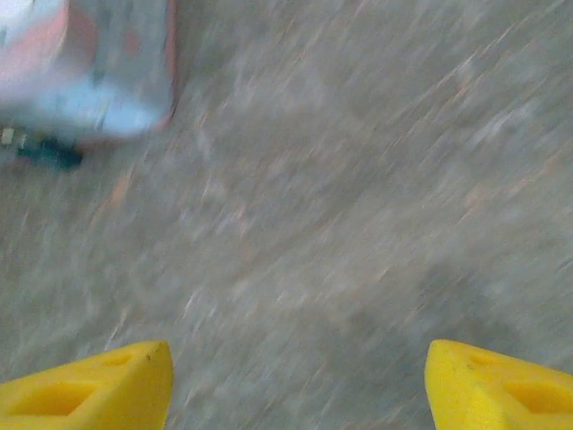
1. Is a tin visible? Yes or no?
Yes
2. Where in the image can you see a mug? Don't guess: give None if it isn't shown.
None
